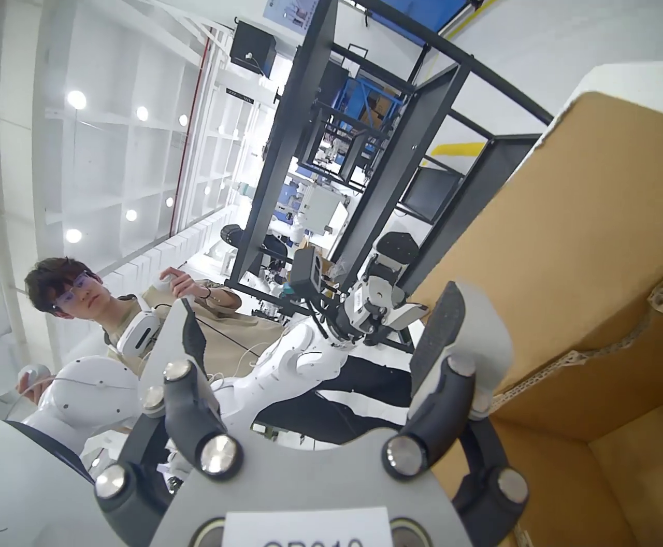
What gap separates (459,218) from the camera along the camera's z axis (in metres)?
0.858

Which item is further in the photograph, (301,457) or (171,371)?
(171,371)

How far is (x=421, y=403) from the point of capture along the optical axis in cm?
6.8

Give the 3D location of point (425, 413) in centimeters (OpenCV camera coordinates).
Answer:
(2.6, 3.5, 6.4)

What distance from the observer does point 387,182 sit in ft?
2.339

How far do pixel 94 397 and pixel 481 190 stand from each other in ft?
3.631

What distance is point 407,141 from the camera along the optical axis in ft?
2.170

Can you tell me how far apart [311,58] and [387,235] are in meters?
0.506

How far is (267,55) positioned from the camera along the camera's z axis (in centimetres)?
310.5

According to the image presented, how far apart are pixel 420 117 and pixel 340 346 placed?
638 millimetres

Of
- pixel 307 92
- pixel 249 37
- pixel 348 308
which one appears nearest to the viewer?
pixel 348 308

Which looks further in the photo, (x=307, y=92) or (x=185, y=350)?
(x=307, y=92)

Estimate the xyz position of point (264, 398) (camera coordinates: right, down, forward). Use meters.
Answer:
(-0.108, 0.218, 0.457)

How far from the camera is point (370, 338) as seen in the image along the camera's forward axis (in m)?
0.326

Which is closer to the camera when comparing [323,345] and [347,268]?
[323,345]

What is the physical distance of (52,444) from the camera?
31.1 cm

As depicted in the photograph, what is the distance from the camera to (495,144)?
2.684 ft

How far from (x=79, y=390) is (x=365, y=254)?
64.6 cm

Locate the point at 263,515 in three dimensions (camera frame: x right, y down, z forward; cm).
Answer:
(-1.2, 4.6, 4.8)

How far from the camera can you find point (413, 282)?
0.968 m

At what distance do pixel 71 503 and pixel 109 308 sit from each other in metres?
0.746

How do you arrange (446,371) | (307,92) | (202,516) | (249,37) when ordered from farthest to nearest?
1. (249,37)
2. (307,92)
3. (446,371)
4. (202,516)

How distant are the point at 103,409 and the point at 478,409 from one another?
52.6 centimetres
